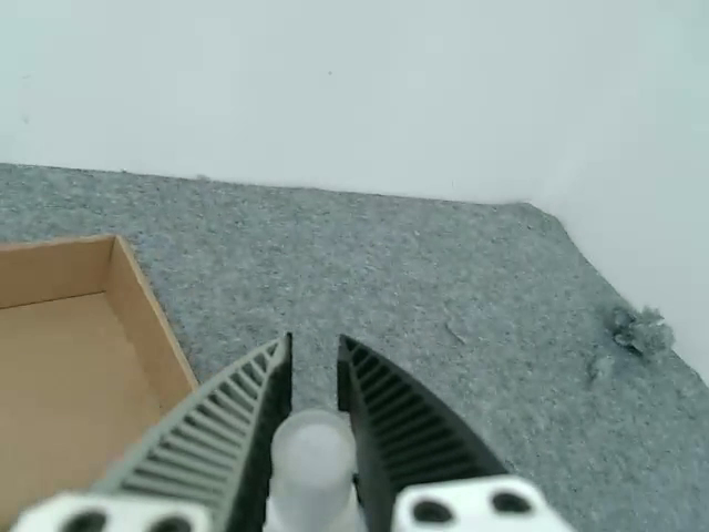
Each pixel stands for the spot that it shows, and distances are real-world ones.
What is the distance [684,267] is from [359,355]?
0.656 meters

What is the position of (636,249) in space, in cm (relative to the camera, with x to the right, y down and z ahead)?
(39.1, -1.9, 67.9)

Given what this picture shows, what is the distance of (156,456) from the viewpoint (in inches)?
3.24

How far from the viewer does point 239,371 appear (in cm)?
10.7

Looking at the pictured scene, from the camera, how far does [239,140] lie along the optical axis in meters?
0.561

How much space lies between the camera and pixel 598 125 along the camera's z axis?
72.8 cm

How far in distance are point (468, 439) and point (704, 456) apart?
0.603 metres

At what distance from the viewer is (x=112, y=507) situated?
0.070 m

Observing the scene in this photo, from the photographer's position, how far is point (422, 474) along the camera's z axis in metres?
0.083

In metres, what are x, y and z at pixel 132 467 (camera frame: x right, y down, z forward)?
(-0.034, 0.032, 0.081)

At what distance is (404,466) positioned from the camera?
8.5 cm

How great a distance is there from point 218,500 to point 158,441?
1.7 cm

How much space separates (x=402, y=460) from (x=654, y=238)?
0.696 metres

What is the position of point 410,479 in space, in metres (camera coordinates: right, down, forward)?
(0.011, 0.035, 0.082)

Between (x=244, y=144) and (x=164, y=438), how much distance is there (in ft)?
1.684

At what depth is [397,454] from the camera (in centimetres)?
8.8

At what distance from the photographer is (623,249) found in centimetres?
69.5

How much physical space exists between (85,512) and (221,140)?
522 millimetres
